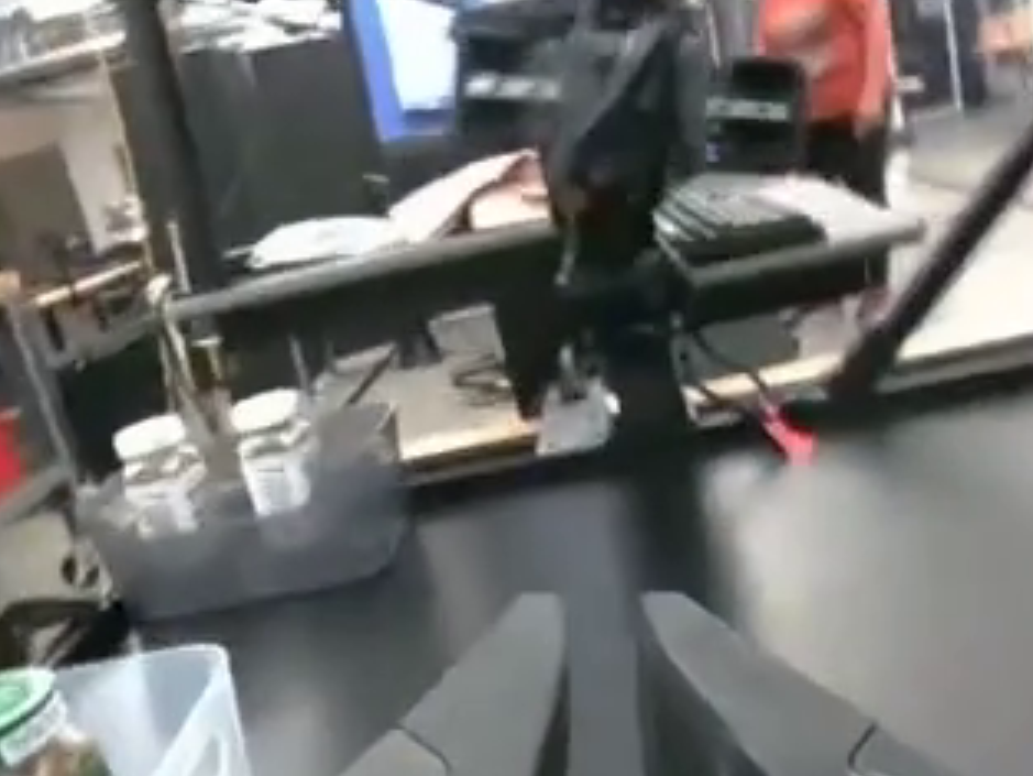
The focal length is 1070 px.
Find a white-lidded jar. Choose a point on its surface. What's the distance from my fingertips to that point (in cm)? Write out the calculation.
Where the fingertips would meet: at (603, 636), depth ≈ 11.0 cm
White-lidded jar: at (160, 460), depth ≈ 71.2 cm
Ahead = object depth - fingertip depth = 71.2 - 11.0 = 60.2 cm
Right of the fingertips ≈ -23.9 cm
Down from the fingertips ≈ -1.1 cm
Distance = √(ahead² + right² + down²) = √(60.2² + (-23.9)² + (-1.1)²) = 64.8 cm
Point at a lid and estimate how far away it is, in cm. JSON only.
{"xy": [8, 705], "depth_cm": 33.4}
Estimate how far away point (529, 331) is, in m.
1.122
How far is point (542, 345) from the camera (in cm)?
112.8
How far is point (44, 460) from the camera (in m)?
3.498
